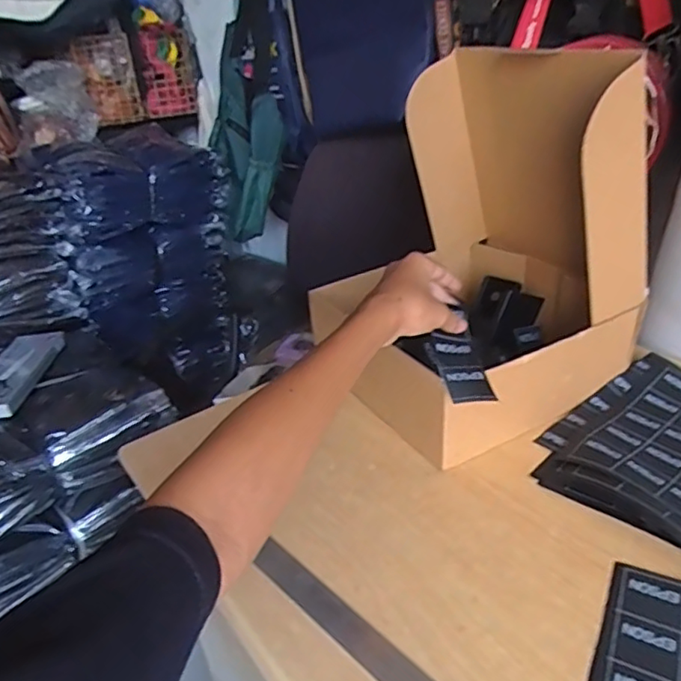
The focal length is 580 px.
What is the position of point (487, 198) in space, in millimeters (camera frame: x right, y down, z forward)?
(195, -188, 775)

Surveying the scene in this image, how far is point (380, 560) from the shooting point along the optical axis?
1.553 feet

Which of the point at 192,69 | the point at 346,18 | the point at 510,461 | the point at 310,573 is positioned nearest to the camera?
the point at 310,573

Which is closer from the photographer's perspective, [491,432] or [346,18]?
[491,432]

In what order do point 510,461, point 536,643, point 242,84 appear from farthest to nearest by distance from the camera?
point 242,84 → point 510,461 → point 536,643

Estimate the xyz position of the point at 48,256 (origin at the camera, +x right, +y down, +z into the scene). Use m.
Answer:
(-0.625, -0.180, 1.248)

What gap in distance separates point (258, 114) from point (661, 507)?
1125mm

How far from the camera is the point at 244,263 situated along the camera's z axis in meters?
1.83

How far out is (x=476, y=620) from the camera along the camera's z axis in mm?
420

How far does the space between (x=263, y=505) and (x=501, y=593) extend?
0.22 metres

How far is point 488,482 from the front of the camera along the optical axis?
541 mm

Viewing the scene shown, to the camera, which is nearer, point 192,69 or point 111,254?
point 111,254

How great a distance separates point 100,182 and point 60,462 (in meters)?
0.63

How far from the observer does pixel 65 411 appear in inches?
37.81

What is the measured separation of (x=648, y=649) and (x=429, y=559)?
0.522 ft

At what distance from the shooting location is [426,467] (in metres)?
0.57

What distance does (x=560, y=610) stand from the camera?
0.42 m

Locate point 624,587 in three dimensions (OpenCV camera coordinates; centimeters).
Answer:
(21.0, 18.3, 43.2)

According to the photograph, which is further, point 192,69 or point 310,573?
point 192,69

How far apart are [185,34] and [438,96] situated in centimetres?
123.5

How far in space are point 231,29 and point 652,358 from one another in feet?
4.10

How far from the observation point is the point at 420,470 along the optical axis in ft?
1.85

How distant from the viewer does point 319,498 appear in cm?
53.6
